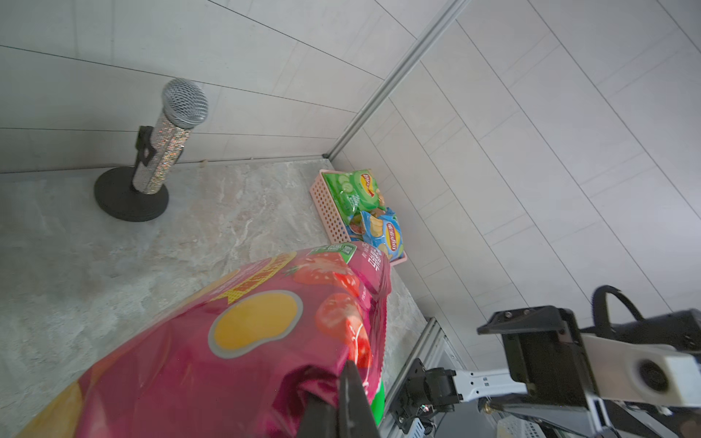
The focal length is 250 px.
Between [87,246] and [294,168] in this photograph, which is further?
[294,168]

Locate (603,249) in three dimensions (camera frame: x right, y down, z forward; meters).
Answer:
(0.657, 0.047, 0.610)

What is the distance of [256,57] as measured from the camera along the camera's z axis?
0.48 metres

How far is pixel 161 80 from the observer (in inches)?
16.58

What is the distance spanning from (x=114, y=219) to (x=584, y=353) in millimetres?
686

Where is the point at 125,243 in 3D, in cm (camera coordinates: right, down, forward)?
(-37.8, 2.3, 42.9)

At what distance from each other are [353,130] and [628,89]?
27.69 inches

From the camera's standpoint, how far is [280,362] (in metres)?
0.08

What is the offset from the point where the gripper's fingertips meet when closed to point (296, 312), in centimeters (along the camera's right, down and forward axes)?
(-1.8, -1.8, 0.5)

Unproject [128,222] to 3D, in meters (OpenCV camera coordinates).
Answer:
(-0.387, -0.012, 0.446)

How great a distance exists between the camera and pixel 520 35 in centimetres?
61.2

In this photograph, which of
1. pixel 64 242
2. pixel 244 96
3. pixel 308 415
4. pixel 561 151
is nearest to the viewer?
pixel 308 415

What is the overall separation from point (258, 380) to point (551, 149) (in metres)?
0.82

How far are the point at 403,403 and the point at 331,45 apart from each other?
848mm

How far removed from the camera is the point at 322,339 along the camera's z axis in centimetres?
8.7

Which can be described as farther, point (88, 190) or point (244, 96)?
point (244, 96)

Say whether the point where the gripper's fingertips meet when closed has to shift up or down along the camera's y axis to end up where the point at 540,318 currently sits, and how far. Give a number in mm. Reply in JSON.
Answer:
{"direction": "down", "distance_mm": 38}

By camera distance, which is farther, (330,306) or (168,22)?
(168,22)

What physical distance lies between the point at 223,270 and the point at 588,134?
0.89 meters

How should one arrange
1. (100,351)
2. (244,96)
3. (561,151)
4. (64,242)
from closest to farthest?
(100,351) < (64,242) < (244,96) < (561,151)

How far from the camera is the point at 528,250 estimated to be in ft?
2.30

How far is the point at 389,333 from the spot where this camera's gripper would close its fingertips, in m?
0.70

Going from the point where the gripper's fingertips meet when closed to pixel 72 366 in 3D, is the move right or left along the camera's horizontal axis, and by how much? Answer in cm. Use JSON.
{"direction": "left", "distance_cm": 36.3}

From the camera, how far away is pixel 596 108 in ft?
1.86

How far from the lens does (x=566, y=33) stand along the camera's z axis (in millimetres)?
567

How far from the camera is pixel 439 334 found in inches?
34.86

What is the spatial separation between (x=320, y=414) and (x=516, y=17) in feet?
2.90
